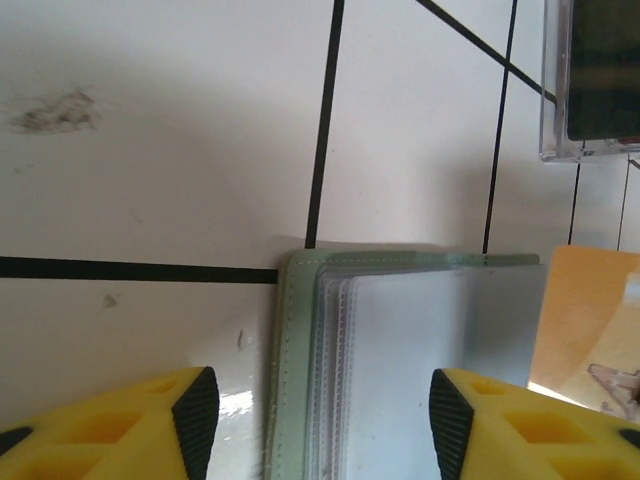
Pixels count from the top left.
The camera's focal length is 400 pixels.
Input: At what distance from the camera does the spot at pixel 526,174 appear? Roughly is fine. Tell me briefly.
Output: Its depth is about 20 cm.
Input: For this image, determine the depth of the spot at pixel 547,95. Roughly is fine. Tell me briefly.
Output: About 20 cm.
Input: Tell me how far into the scene the spot at pixel 221,252 sits, measured from the camera. Roughly is fine. Tell me briefly.
Output: Approximately 10 cm.
